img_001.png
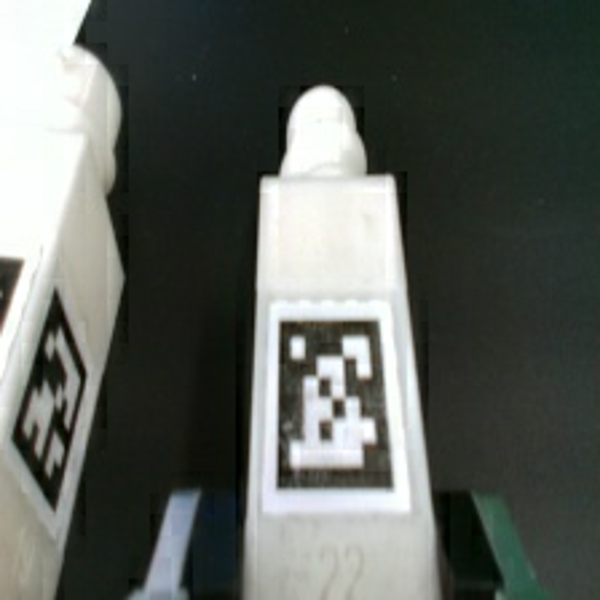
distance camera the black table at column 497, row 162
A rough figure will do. 149 mm
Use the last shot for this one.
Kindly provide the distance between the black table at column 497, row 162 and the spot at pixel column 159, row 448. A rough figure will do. 122 mm
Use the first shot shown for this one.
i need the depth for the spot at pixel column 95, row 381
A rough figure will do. 105 mm
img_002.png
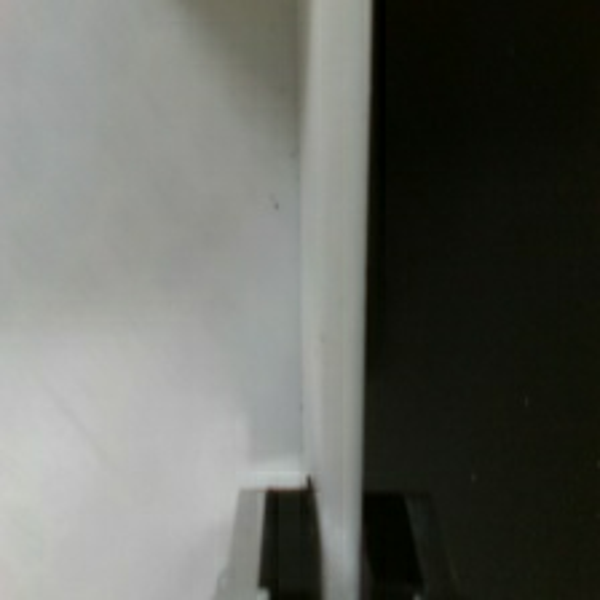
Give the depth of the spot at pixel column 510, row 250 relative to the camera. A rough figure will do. 97 mm
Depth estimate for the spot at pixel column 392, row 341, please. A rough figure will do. 98 mm
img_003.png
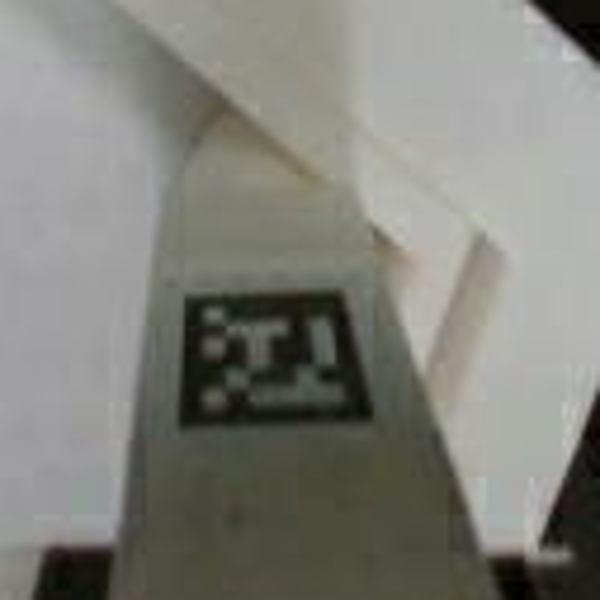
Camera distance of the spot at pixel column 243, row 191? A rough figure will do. 113 mm
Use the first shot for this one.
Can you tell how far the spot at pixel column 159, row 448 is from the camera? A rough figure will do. 105 mm
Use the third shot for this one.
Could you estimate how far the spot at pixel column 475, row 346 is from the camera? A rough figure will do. 123 mm
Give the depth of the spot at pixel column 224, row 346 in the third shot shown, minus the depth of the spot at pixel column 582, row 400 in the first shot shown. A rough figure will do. -34 mm
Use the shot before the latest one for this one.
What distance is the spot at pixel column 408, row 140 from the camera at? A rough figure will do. 89 mm
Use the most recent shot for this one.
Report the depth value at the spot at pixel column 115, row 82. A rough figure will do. 135 mm
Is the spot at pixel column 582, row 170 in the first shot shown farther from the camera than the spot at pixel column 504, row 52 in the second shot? Yes
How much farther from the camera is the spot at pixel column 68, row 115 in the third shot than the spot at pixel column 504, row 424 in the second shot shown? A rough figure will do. 29 mm
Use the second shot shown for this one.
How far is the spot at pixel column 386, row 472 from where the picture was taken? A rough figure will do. 105 mm
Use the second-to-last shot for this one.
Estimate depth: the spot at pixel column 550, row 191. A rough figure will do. 96 mm
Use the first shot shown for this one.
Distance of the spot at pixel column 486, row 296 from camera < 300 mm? Yes
